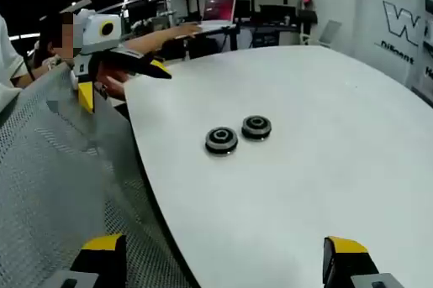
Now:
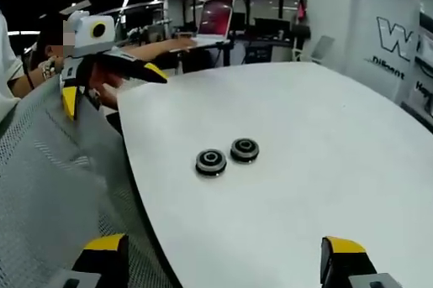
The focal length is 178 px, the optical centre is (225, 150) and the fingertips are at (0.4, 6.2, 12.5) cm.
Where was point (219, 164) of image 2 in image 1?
[230, 141]
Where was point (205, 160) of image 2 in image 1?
[215, 138]
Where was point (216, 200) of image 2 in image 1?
[226, 179]
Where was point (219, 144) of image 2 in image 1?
[230, 123]
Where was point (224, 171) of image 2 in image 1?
[235, 149]
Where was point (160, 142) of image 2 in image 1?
[168, 124]
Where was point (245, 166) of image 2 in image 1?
[257, 144]
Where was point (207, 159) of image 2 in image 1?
[217, 137]
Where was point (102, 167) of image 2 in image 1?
[109, 154]
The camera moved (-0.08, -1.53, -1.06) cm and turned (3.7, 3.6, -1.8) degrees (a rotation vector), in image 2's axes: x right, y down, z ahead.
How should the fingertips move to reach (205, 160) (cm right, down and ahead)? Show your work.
In image 1: (215, 138)
Lens distortion: small
With the camera's turn undone = (215, 138) rotated by (-3.7, -3.6, 1.8) degrees = (204, 149)
Disparity in y = 149 - 160 = -11 px
Pixels from centre = 149 - 150 = -1 px
Depth = (focal length × move down - pixels from centre × move ahead) / disparity = (178 × (-1.53) - (-1) × (-1.06)) / (-11) = (-272.34 - 1.06) / (-11) = -273.4 / (-11) = 24.9 cm
Right of the camera = (x - centre x) × depth / focal length = (205 - 225) × 24.9 / 178 = -2.8 cm
Down from the camera = (y - centre y) × depth / focal length = (160 - 150) × 24.9 / 178 = 1.4 cm
From the fingertips = (right, down, depth) - fingertips = (-2.8, 1.4, 24.9) - (0.4, 6.2, 12.5) = (-3.2, -4.8, 12.4) cm
Between the fingers? no
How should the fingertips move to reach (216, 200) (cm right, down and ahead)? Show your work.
In image 1: (226, 179)
Lens distortion: small
With the camera's turn undone = (226, 179) rotated by (-3.7, -3.6, 1.8) degrees = (214, 191)
Disparity in y = 191 - 200 = -9 px, too small to triangulate
Depth ≈ 21.9 cm
Right of the camera = (x - centre x) × depth / focal length = (216 - 225) × 21.9 / 178 = -1.1 cm
Down from the camera = (y - centre y) × depth / focal length = (200 - 150) × 21.9 / 178 = 6.2 cm
From the fingertips = (right, down, depth) - fingertips = (-1.1, 6.2, 21.9) - (0.4, 6.2, 12.5) = (-1.5, 0.0, 9.4) cm
Between the fingers? no
